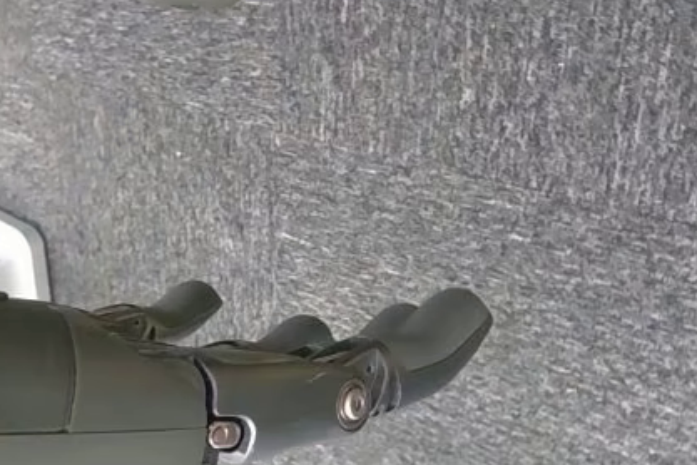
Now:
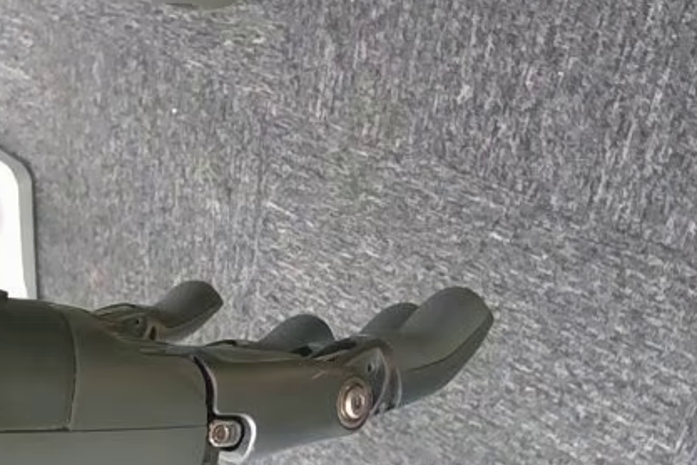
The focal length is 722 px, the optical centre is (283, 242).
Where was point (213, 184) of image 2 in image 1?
[224, 222]
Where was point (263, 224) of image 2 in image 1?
[279, 256]
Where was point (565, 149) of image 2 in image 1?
[576, 140]
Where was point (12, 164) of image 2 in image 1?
[22, 228]
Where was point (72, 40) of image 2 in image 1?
[71, 98]
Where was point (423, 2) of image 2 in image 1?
[415, 13]
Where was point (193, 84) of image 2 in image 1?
[194, 125]
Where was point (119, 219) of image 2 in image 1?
[134, 270]
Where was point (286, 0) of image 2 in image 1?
[278, 30]
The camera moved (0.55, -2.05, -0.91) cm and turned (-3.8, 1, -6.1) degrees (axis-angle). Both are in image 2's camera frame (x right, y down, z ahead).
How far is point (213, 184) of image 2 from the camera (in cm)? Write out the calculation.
Match in image 1: (224, 222)
Lens distortion: small
With the camera's turn undone = (224, 222) rotated by (3.8, -1, 6.1) degrees = (216, 167)
Disparity in y = 167 − 184 = -17 px
Pixels from centre = 167 − 242 = -75 px
Depth = (focal length × move down − pixels from centre × move ahead) ÷ disparity = (722 × (-2.05) − (-75) × (-0.91)) ÷ (-17) = (-1480.1 − 68.25) ÷ (-17) = -1548.35 ÷ (-17) = 91.1 cm
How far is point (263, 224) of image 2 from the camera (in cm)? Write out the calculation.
Match in image 1: (279, 256)
Lens distortion: small
With the camera's turn undone = (279, 256) rotated by (3.8, -1, 6.1) degrees = (267, 207)
Disparity in y = 207 − 224 = -17 px
Pixels from centre = 207 − 242 = -35 px
Depth = (focal length × move down − pixels from centre × move ahead) ÷ disparity = (722 × (-2.05) − (-35) × (-0.91)) ÷ (-17) = (-1480.1 − 31.85) ÷ (-17) = -1511.95 ÷ (-17) = 88.9 cm
